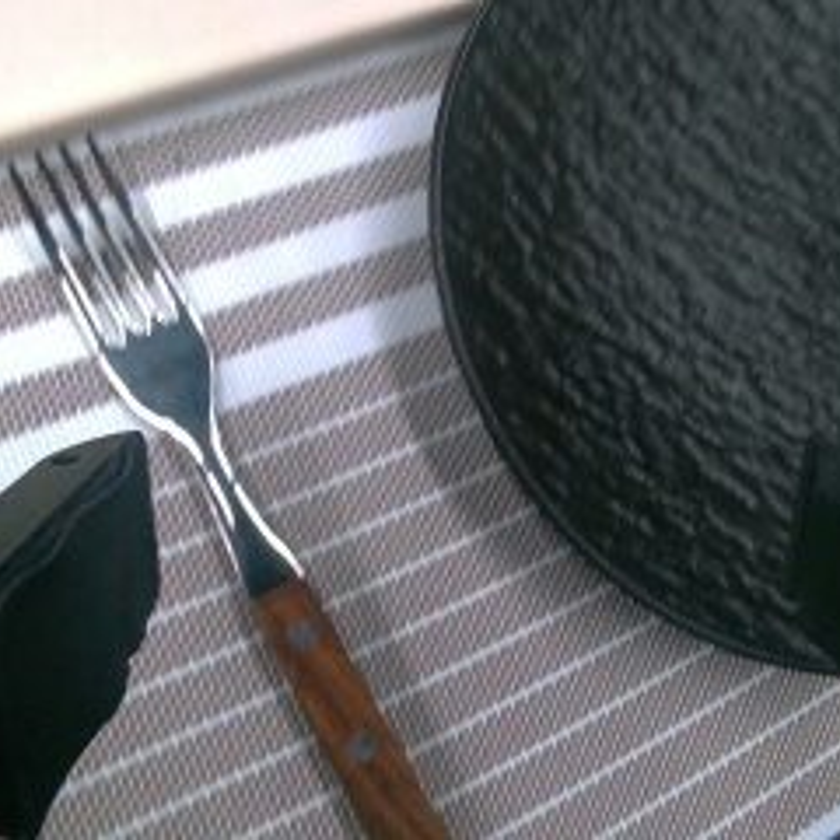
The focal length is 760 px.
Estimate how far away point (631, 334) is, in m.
0.187
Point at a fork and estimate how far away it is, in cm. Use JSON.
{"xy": [138, 320], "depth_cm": 17.4}
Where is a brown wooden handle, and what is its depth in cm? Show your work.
Position in the image: (390, 803)
Opposite edges: (320, 733), (375, 703)
Span in the image = sqrt((375 - 320)^2 + (733 - 703)^2) = 63 px
True span: about 1.3 cm
Distance from the camera = focal length * true span / span in the image = 760 * 1.3 / 63 = 15.7 cm
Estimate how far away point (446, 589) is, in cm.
18.0
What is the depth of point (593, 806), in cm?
17.9
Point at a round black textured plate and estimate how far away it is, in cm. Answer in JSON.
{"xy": [792, 201], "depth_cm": 20.4}
